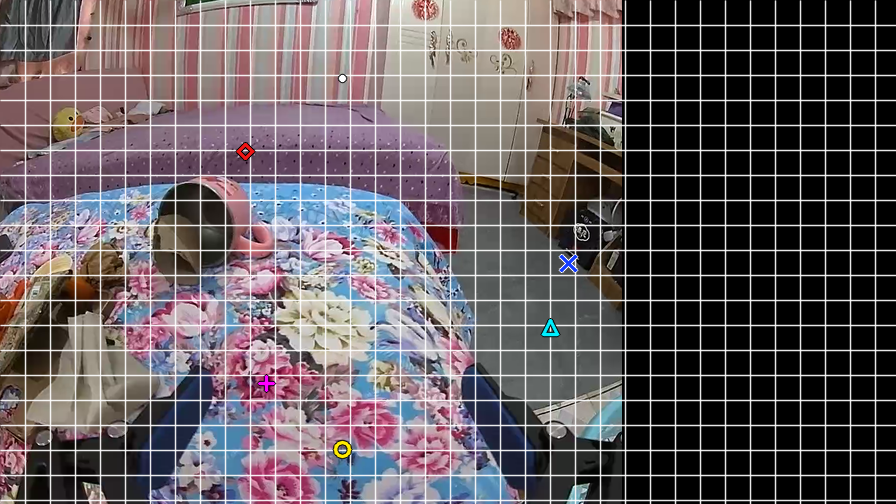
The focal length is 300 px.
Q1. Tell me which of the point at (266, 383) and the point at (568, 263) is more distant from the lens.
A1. The point at (568, 263).

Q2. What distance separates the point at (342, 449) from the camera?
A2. 12.5 cm.

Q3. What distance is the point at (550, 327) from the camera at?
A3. 85.2 cm.

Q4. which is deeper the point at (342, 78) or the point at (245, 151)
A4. The point at (342, 78).

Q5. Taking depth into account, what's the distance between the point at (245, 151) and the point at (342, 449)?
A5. 88.8 cm.

